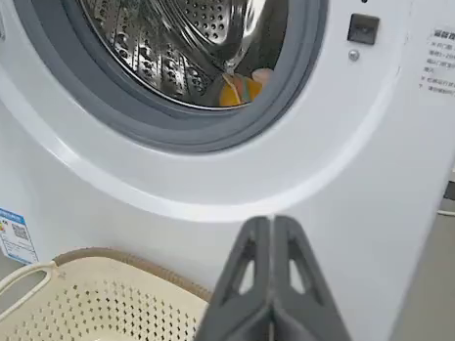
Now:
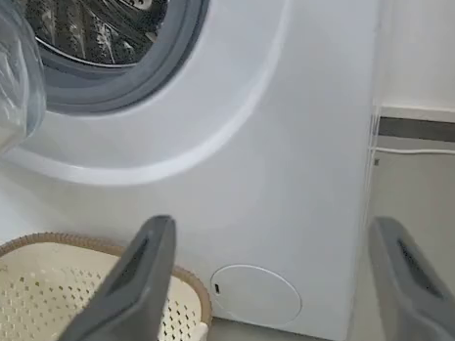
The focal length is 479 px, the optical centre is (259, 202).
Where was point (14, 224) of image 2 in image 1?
[78, 236]
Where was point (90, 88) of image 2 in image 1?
[179, 130]
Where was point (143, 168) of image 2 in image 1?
[211, 208]
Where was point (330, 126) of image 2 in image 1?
[399, 207]
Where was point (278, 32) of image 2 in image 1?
[368, 118]
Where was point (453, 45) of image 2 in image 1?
out of view
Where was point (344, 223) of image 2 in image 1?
[393, 292]
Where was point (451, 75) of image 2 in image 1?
out of view
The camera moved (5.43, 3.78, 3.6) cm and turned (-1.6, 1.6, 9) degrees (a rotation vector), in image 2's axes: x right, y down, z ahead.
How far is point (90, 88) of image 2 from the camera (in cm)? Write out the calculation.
Match in image 1: (179, 130)
Lens distortion: small
Without the rotation = (179, 130) rotated by (1.6, -1.6, -9) degrees = (153, 131)
Disparity in x = 153 - 90 = 63 px
Pixels from centre = 153 - 259 = -106 px
Depth = (focal length * move right - pixels from centre * move ahead) / disparity = (479 * 5.43 - (-106) * 3.6) / 63 = (2600.97 - (-381.6)) / 63 = 2982.57 / 63 = 47.3 cm
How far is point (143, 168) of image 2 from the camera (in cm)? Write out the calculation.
Match in image 1: (211, 208)
Lens distortion: small
Without the rotation = (211, 208) rotated by (1.6, -1.6, -9) degrees = (198, 203)
Disparity in x = 198 - 143 = 55 px
Pixels from centre = 198 - 259 = -61 px
Depth = (focal length * move right - pixels from centre * move ahead) / disparity = (479 * 5.43 - (-61) * 3.6) / 55 = (2600.97 - (-219.6)) / 55 = 2820.57 / 55 = 51.3 cm
